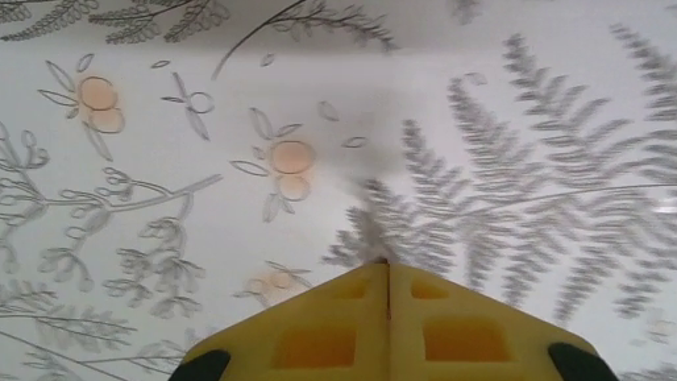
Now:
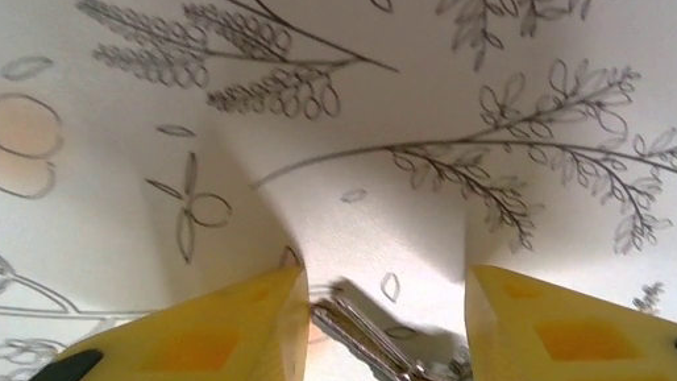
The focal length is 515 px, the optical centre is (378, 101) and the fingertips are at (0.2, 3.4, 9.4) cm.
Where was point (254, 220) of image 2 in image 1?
[226, 99]
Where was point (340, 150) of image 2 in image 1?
[243, 37]
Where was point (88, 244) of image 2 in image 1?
[156, 148]
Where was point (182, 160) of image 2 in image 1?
[172, 79]
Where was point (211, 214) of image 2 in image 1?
[203, 104]
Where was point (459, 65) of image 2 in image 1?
out of view
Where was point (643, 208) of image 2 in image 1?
out of view
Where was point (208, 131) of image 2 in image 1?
[174, 56]
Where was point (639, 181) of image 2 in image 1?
out of view
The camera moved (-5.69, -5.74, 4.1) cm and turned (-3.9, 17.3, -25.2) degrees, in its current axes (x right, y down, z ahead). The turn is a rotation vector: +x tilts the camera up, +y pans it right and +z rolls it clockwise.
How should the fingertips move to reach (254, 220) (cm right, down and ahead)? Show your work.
Same point in image 1: (226, 99)
Lens distortion: small
With the camera's turn undone = (226, 99) rotated by (3.9, -17.3, 25.2) degrees = (65, -50)
Disparity in y = -50 - 220 = -270 px
Pixels from centre = -50 - 101 = -151 px
Depth = (focal length * move down - pixels from centre * move ahead) / disparity = (515 * (-5.74) - (-151) * 4.1) / (-270) = (-2956.1 - (-619.1)) / (-270) = -2337 / (-270) = 8.7 cm
Right of the camera = (x - centre x) * depth / focal length = (254 - 378) * 8.7 / 515 = -2.1 cm
Down from the camera = (y - centre y) * depth / focal length = (220 - 101) * 8.7 / 515 = 2.0 cm
From the fingertips = (right, down, depth) - fingertips = (-2.1, 2.0, 8.7) - (0.2, 3.4, 9.4) = (-2.3, -1.4, -0.7) cm
Would closing now pinch that exact spot? maybe
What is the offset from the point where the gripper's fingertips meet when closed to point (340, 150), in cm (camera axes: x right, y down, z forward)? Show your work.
Same point in image 1: (243, 37)
Lens distortion: small
With the camera's turn undone = (243, 37) rotated by (3.9, -17.3, 25.2) degrees = (116, -105)
Disparity in y = -105 - 150 = -255 px
Pixels from centre = -105 - 101 = -206 px
Depth = (focal length * move down - pixels from centre * move ahead) / disparity = (515 * (-5.74) - (-206) * 4.1) / (-255) = (-2956.1 - (-844.6)) / (-255) = -2111.5 / (-255) = 8.3 cm
Right of the camera = (x - centre x) * depth / focal length = (340 - 378) * 8.3 / 515 = -0.6 cm
Down from the camera = (y - centre y) * depth / focal length = (150 - 101) * 8.3 / 515 = 0.8 cm
From the fingertips = (right, down, depth) - fingertips = (-0.6, 0.8, 8.3) - (0.2, 3.4, 9.4) = (-0.8, -2.6, -1.1) cm
Would closing now pinch that exact spot? no
